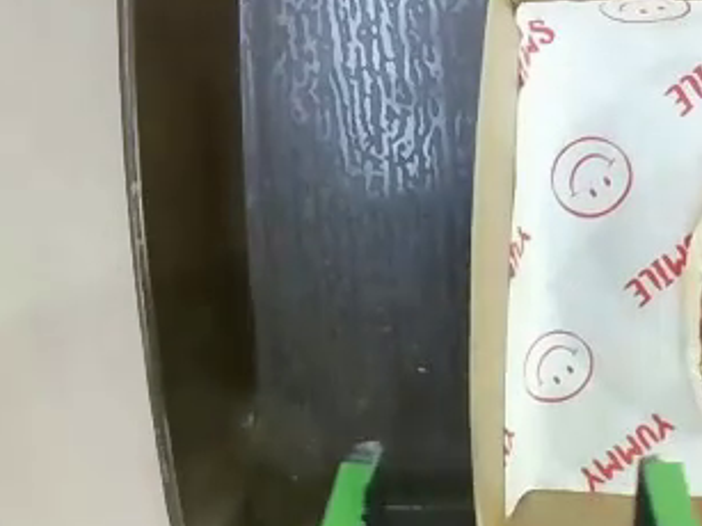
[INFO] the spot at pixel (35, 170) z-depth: 43.2 centimetres
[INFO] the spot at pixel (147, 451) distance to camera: 46.8 centimetres
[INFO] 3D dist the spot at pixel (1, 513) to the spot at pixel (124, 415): 13.2 centimetres
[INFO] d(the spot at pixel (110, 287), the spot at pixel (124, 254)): 2.0 centimetres
